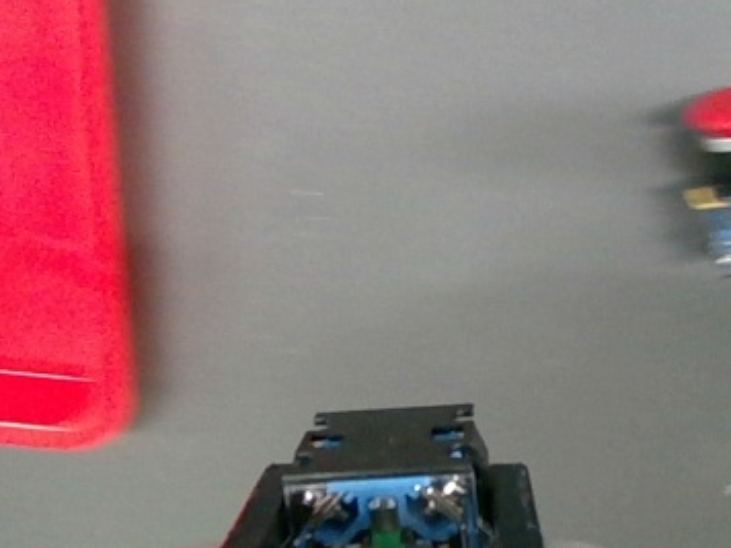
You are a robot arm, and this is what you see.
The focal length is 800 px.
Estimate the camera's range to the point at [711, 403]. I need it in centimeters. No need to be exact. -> 40 centimeters.
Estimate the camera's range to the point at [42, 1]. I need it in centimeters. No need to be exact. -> 35 centimeters.
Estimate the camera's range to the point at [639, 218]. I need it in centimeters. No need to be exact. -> 36 centimeters.
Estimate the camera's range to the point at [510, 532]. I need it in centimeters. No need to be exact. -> 13 centimeters.
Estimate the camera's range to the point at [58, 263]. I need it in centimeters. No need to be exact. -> 41 centimeters.
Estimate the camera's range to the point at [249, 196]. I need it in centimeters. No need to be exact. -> 38 centimeters.
